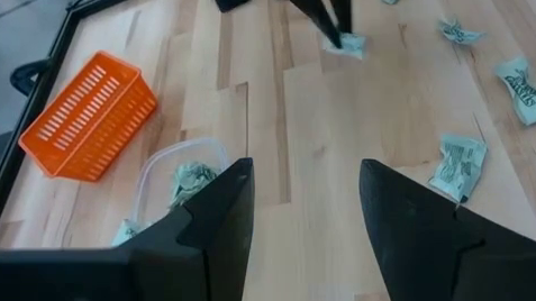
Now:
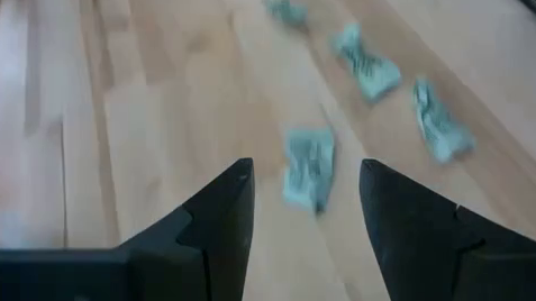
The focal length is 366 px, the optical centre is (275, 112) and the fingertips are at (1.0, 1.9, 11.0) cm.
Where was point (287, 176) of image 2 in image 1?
[439, 169]
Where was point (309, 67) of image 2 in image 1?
[471, 86]
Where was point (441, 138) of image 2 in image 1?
out of view
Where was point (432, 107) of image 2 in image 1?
out of view
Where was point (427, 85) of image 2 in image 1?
out of view
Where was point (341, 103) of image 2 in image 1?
[496, 122]
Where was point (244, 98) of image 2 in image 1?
[407, 100]
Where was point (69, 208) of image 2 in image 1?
[250, 150]
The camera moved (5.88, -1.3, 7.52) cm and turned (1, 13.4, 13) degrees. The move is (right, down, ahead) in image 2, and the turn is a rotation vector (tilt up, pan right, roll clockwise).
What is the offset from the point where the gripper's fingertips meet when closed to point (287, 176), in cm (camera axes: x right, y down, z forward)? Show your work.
In image 1: (439, 169)
Lens distortion: small
With the camera's turn undone = (439, 169) rotated by (-1, -13.4, -13) degrees = (354, 145)
Shift in x = 354 - 287 = 67 px
Pixels from centre = 354 - 275 = 79 px
Depth = (focal length * move right - pixels from centre * move ahead) / shift = (366 * 5.88 - 79 * 7.52) / 67 = (2152.08 - 594.08) / 67 = 1558 / 67 = 23.3 cm
Right of the camera = (x - centre x) * depth / focal length = (287 - 275) * 23.3 / 366 = 0.8 cm
Down from the camera = (y - centre y) * depth / focal length = (176 - 112) * 23.3 / 366 = 4.1 cm
From the fingertips = (right, down, depth) - fingertips = (0.8, 4.1, 23.3) - (1.0, 1.9, 11.0) = (-0.2, 2.2, 12.3) cm
Is that point where the fingertips would close? no
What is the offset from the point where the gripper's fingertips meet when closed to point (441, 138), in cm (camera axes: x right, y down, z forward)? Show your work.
In image 1: out of view, so can't triangulate
Depth by eye: about 20.6 cm
Right of the camera = (x - centre x) * depth / focal length = (441 - 275) * 20.6 / 366 = 9.3 cm
Down from the camera = (y - centre y) * depth / focal length = (138 - 112) * 20.6 / 366 = 1.5 cm
From the fingertips = (right, down, depth) - fingertips = (9.3, 1.5, 20.6) - (1.0, 1.9, 11.0) = (8.3, -0.4, 9.6) cm
Is that point where the fingertips would close? no
